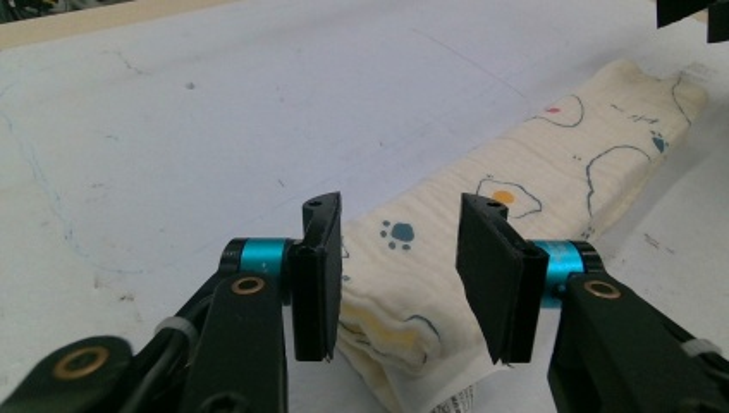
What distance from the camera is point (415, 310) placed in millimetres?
115

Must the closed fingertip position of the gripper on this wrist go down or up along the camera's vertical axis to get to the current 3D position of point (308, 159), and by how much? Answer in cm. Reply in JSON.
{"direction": "up", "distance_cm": 3.4}

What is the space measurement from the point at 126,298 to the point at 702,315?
0.847 feet

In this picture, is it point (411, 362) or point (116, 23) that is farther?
point (116, 23)

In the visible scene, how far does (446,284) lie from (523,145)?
111 millimetres

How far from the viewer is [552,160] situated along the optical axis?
0.199 m

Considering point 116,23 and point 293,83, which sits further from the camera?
point 116,23

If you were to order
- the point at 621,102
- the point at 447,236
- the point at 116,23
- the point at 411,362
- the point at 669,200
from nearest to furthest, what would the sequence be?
the point at 411,362
the point at 447,236
the point at 669,200
the point at 621,102
the point at 116,23

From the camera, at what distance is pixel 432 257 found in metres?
0.145

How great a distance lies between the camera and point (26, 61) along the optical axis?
0.232 metres

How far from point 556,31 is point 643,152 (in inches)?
8.03

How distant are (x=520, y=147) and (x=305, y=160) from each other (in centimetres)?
11.8

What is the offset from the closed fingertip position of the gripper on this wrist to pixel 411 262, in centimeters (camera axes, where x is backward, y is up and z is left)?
(-2.9, -1.4, -0.8)

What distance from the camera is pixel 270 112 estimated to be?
0.753 ft

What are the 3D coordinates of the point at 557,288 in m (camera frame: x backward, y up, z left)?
(-0.074, -0.016, -0.039)

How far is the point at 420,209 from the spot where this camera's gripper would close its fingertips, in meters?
0.056

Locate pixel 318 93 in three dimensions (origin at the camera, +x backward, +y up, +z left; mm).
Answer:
(-248, 75, 31)

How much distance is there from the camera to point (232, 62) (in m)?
0.258

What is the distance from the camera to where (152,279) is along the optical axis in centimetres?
15.4

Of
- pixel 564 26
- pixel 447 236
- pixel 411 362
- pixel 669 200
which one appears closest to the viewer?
pixel 411 362

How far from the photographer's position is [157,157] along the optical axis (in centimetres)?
19.6

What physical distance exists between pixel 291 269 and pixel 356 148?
0.154 metres

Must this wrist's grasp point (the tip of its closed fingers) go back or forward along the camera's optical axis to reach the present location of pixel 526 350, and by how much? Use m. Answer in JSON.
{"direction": "back", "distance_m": 0.040}

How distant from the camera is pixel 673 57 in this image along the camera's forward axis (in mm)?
352

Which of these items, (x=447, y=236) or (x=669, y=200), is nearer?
(x=447, y=236)

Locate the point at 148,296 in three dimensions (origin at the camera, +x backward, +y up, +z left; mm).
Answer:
(-150, -36, 87)

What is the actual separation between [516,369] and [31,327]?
186 millimetres
